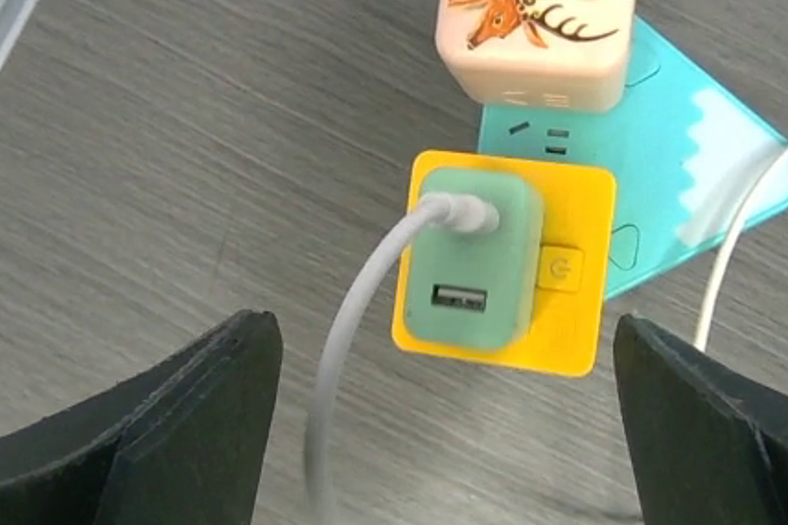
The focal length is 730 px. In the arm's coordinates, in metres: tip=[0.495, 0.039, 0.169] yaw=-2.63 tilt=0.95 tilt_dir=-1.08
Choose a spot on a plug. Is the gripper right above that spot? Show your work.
Plug: pixel (474, 262)
Spot straight below the gripper: (441, 324)
Offset right in the image ≈ 0.009 m
Offset up in the image ≈ 0.016 m
Image right, in the arm's axes = (cos(yaw), sin(yaw)) = (cos(-2.63), sin(-2.63)) = (-0.872, -0.490)
Image up, in the arm's axes = (-sin(yaw), cos(yaw)) = (0.490, -0.872)
Move = offset right · image right + offset up · image up = 0.009 · (-0.872, -0.490) + 0.016 · (0.490, -0.872) = (0.000, -0.018) m
Target = tip + move = (0.495, 0.039) + (0.000, -0.018) = (0.495, 0.021) m
Length of the move = √(0.000² + (-0.018)²) = 0.018 m
Lined up (within 0.02 m)? 0.018 < 0.02, so yes
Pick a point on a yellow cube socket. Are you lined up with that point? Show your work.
Yellow cube socket: pixel (560, 341)
Spot straight below the gripper: (441, 324)
Offset right in the image ≈ 0.034 m
Offset up in the image ≈ -0.005 m
Image right, in the arm's axes = (cos(yaw), sin(yaw)) = (cos(-2.63), sin(-2.63)) = (-0.872, -0.490)
Image up, in the arm's axes = (-sin(yaw), cos(yaw)) = (0.490, -0.872)
Move = offset right · image right + offset up · image up = 0.034 · (-0.872, -0.490) + (-0.005) · (0.490, -0.872) = (-0.032, -0.012) m
Target = tip + move = (0.495, 0.039) + (-0.032, -0.012) = (0.463, 0.027) m
Length of the move = √((-0.032)² + (-0.012)²) = 0.034 m
Lined up (within 0.02 m)? 0.034 ≥ 0.02, so no
